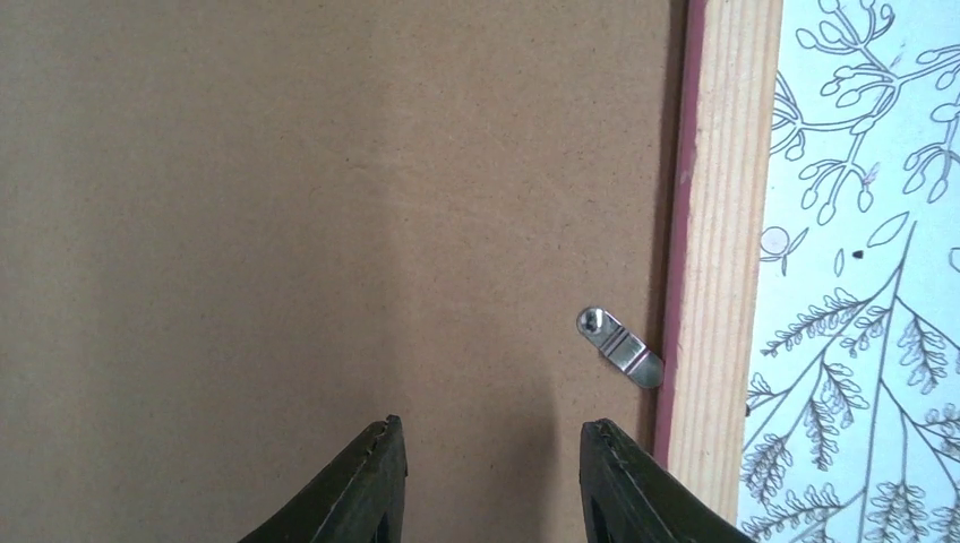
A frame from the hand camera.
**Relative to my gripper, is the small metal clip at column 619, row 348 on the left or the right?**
right

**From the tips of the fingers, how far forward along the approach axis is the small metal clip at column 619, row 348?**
2.2 cm

